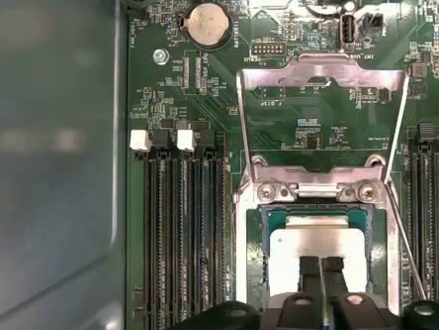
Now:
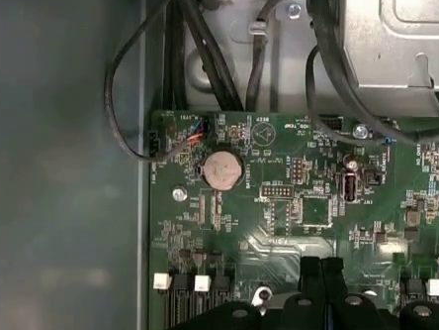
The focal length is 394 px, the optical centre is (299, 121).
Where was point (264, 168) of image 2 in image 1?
[254, 25]
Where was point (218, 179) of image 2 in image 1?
[203, 33]
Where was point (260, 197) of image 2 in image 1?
[250, 56]
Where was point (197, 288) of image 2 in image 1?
[180, 147]
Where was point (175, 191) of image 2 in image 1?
[156, 53]
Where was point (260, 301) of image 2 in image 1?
[253, 172]
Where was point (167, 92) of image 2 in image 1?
out of view
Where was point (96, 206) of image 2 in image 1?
[62, 21]
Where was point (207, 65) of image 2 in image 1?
out of view
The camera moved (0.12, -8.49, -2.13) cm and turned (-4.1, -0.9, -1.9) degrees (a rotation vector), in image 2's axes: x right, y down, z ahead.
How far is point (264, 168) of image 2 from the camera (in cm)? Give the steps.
Match in image 1: (254, 25)
Lens distortion: small
Without the rotation = (254, 25) rotated by (4.1, 0.9, 1.9) degrees = (263, -7)
Parallax in y = -7 − 168 = -175 px
Pixels from centre = -7 − 121 = -128 px
Depth = (focal length × move down − pixels from centre × move ahead) ÷ parallax = (394 × (-8.49) − (-128) × (-2.13)) ÷ (-175) = (-3345.06 − 272.64) ÷ (-175) = -3617.7 ÷ (-175) = 20.7 cm
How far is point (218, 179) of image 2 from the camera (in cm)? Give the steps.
Match in image 1: (203, 33)
Lens distortion: small
Without the rotation = (203, 33) rotated by (4.1, 0.9, 1.9) degrees = (211, 0)
Parallax in y = 0 − 179 = -179 px
Pixels from centre = 0 − 121 = -121 px
Depth = (focal length × move down − pixels from centre × move ahead) ÷ parallax = (394 × (-8.49) − (-121) × (-2.13)) ÷ (-179) = (-3345.06 − 257.73) ÷ (-179) = -3602.79 ÷ (-179) = 20.1 cm
